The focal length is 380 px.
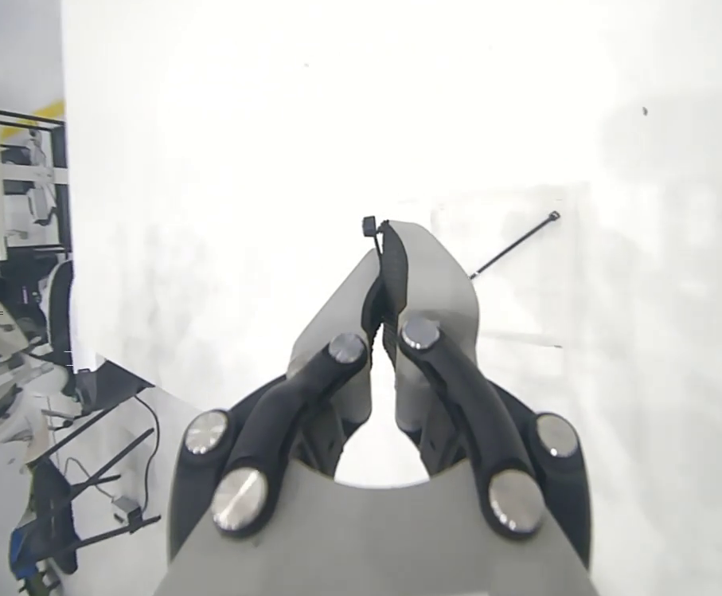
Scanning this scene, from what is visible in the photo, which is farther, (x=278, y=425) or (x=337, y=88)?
(x=337, y=88)

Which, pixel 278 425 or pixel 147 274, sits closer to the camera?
pixel 278 425

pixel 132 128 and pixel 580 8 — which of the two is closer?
pixel 580 8

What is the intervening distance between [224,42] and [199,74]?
50 mm

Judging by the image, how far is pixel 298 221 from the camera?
316mm

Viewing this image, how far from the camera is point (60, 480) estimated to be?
2125 millimetres

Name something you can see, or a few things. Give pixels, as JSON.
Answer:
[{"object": "clear tray", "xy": [544, 299]}]

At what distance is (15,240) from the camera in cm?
233.7

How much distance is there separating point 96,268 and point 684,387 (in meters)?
0.720

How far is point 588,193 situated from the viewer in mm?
177

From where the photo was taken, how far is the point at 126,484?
2609 millimetres

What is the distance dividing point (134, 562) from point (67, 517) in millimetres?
826

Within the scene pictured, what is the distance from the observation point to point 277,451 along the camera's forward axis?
0.219ft

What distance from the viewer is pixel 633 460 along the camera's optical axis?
0.190m

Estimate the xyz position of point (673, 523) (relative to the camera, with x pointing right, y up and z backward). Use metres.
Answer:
(0.161, -0.113, -0.184)

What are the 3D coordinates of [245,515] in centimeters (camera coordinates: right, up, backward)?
(-1.7, -3.3, -6.2)

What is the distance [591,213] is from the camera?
7.01 inches

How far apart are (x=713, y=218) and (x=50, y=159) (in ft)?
8.906
